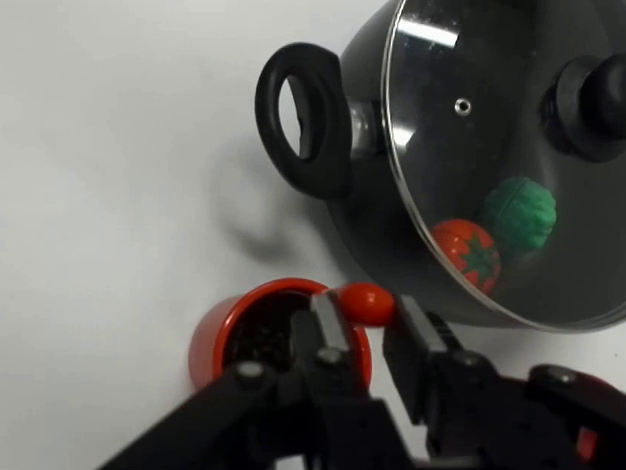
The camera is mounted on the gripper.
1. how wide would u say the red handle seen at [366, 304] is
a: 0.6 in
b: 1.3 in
a
